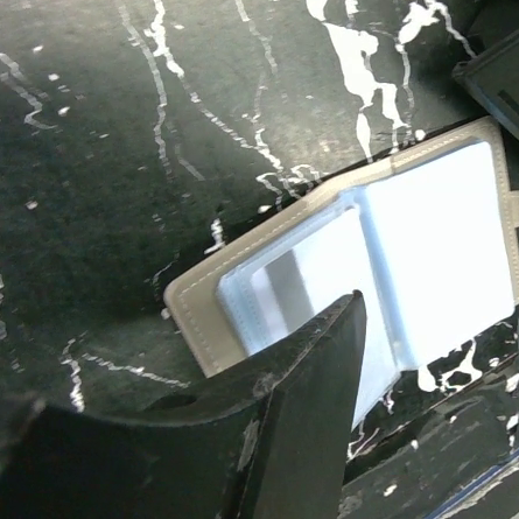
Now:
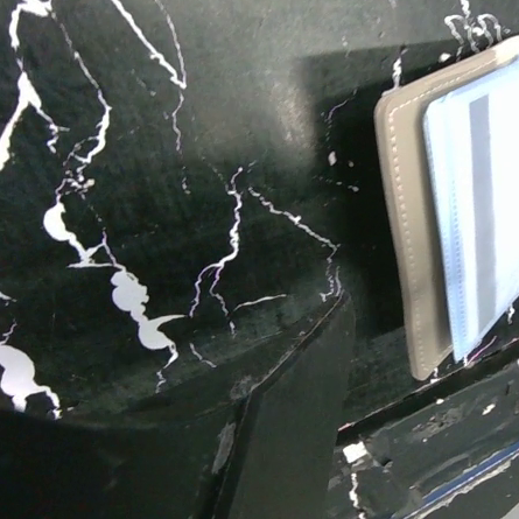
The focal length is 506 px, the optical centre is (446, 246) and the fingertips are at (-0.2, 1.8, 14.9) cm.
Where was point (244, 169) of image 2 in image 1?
[75, 340]
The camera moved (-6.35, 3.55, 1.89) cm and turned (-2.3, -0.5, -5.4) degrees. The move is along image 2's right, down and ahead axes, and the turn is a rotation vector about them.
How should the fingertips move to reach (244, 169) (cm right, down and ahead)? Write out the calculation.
In image 1: (75, 340)
Lens distortion: small
Without the rotation = (75, 340) rotated by (2.3, 0.5, 5.4) degrees = (78, 284)
Parallax in x = 78 - 244 = -166 px
Pixels from centre = 78 - 446 = -368 px
Depth = (focal length × move right - pixels from centre × move ahead) / parallax = (506 × (-6.35) - (-368) × 1.89) / (-166) = (-3213.1 - (-695.52)) / (-166) = -2517.58 / (-166) = 15.2 cm
Right of the camera = (x - centre x) × depth / focal length = (244 - 446) × 15.2 / 506 = -6.1 cm
Down from the camera = (y - centre y) × depth / focal length = (169 - 246) × 15.2 / 506 = -2.3 cm
From the fingertips = (right, down, depth) - fingertips = (-6.1, -2.3, 15.2) - (-0.2, 1.8, 14.9) = (-5.9, -4.1, 0.3) cm
Between the fingers? no
